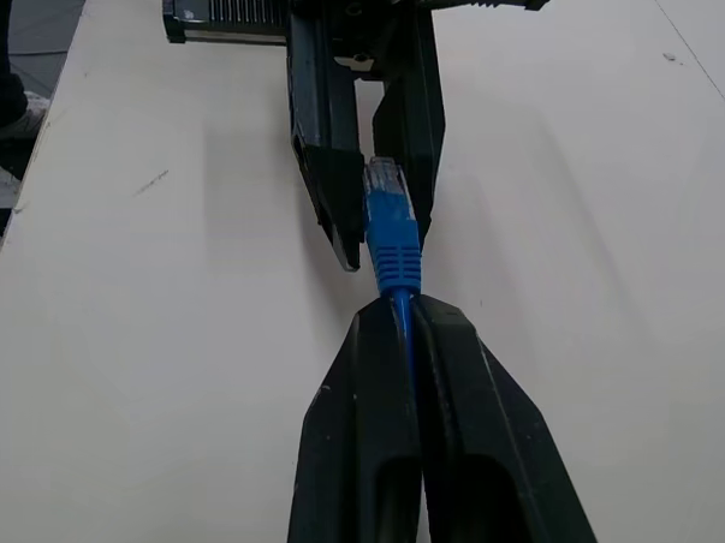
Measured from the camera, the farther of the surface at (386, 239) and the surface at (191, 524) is the surface at (191, 524).
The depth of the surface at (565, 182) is 232 mm.
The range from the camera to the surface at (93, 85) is 203 mm.
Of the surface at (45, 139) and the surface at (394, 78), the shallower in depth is the surface at (394, 78).
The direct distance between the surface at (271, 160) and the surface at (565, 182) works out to 142 mm.
